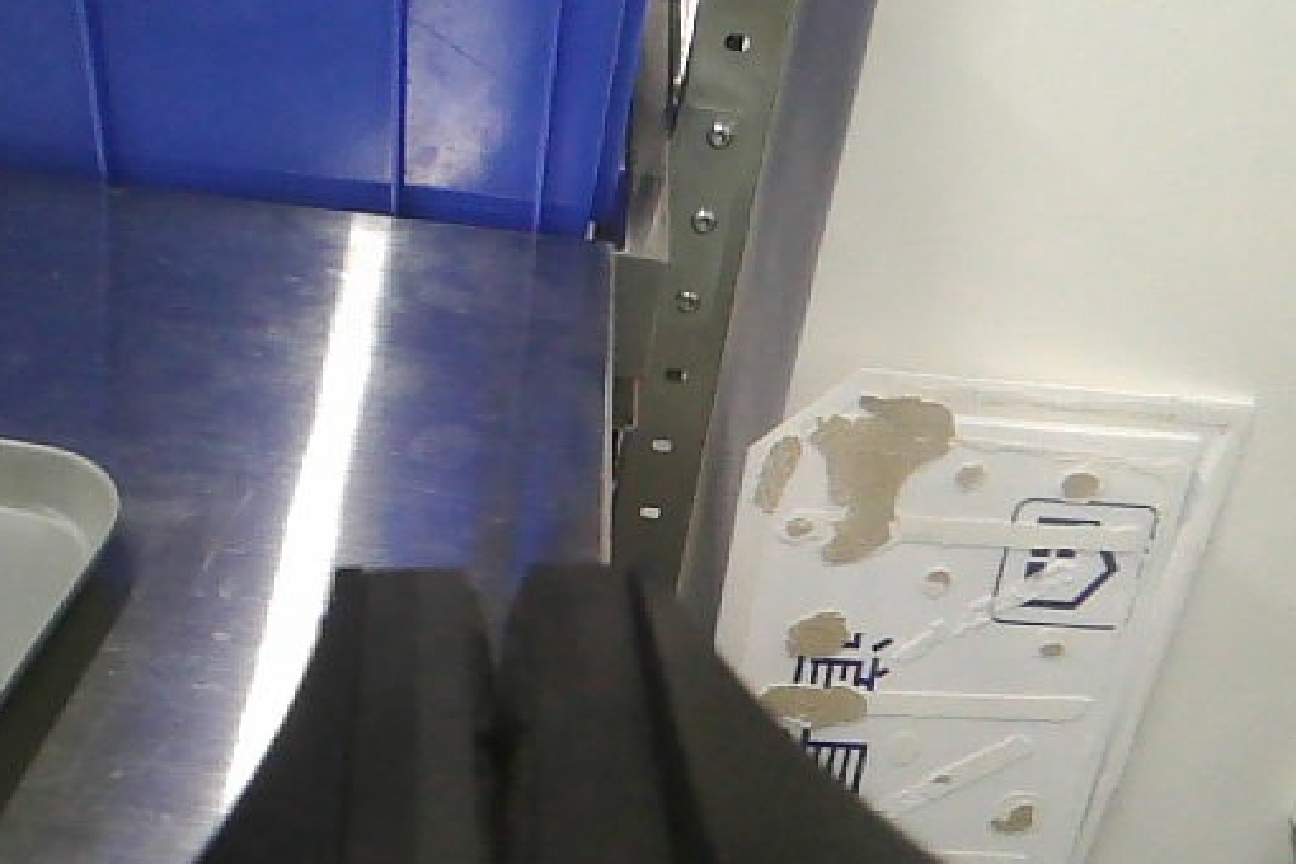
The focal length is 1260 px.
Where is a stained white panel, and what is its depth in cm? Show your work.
Location: (977, 585)
Opposite edges: (739, 510), (1154, 664)
Apparent span = sqrt((1154 - 739)^2 + (664 - 510)^2) = 443 px
Real span: about 31.2 cm
Distance = focal length * real span / apparent span = 1260 * 31.2 / 443 = 88.7 cm
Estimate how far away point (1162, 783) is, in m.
0.922
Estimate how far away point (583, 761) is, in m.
0.087
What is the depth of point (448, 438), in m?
0.399
